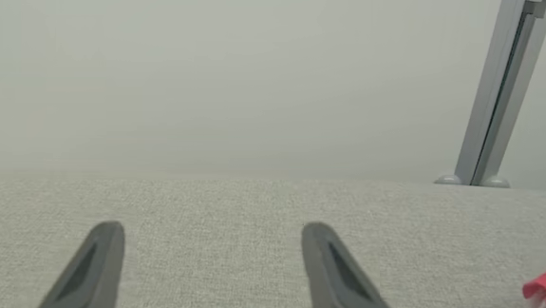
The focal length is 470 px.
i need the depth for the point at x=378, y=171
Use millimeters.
746 millimeters
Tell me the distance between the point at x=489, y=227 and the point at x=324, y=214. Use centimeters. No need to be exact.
12 centimeters
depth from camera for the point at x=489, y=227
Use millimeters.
355 millimeters
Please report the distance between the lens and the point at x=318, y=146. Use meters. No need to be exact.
0.73 meters
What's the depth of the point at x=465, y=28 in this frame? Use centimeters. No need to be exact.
66 centimeters
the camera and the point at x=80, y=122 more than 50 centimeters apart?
Yes
